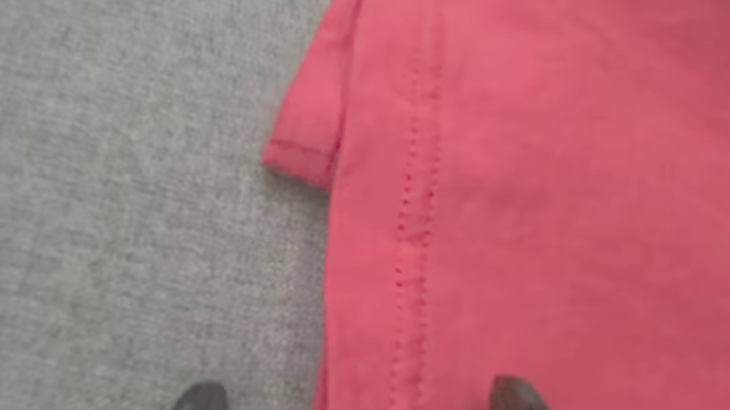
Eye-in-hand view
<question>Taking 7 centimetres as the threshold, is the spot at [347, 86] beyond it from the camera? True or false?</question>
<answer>true</answer>
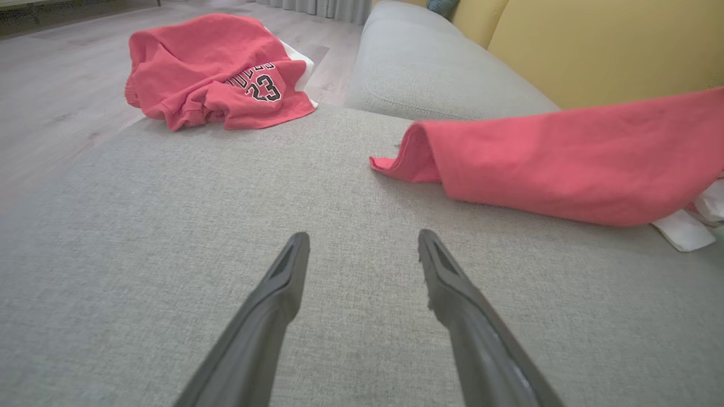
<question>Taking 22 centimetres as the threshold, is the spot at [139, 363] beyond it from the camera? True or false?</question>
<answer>false</answer>
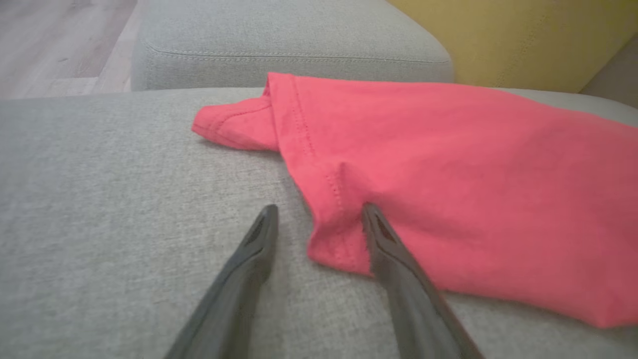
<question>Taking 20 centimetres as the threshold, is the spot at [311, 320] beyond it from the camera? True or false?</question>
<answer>false</answer>
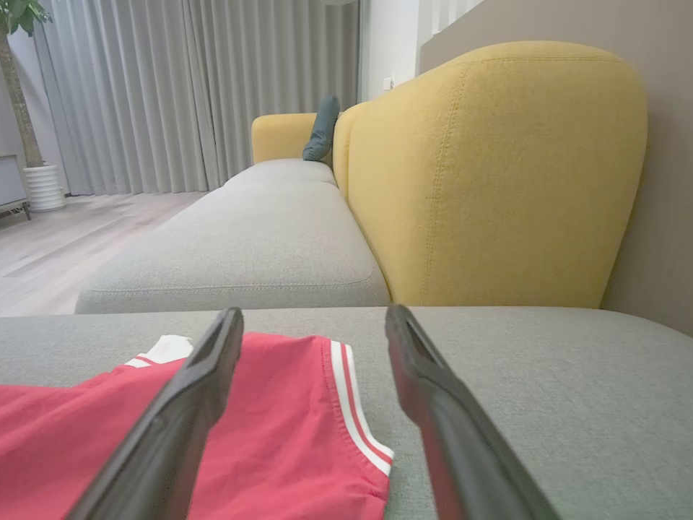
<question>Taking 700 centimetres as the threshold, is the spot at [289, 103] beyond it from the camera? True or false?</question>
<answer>false</answer>
